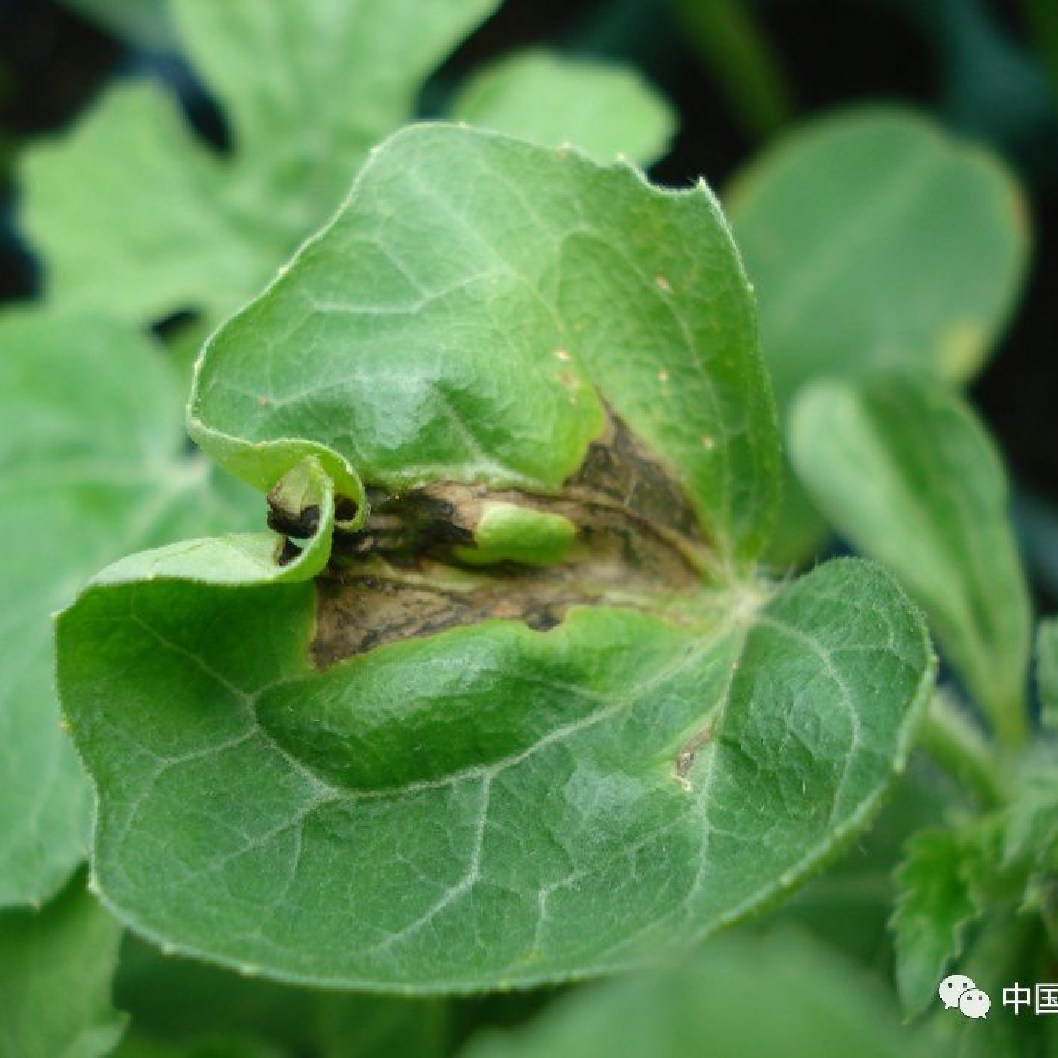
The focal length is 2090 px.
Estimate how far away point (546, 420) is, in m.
0.104
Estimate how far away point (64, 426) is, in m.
0.135
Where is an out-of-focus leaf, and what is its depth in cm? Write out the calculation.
Position in the image: (875, 260)
Edges: (777, 559), (920, 116)
Size in the image = √((920 − 777)² + (559 − 116)²) = 466 px
Real size ≈ 3.6 cm
Depth = focal length × real size ÷ size in the image = 2090 × 3.6 ÷ 466 = 16.1 cm
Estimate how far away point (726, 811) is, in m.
0.097
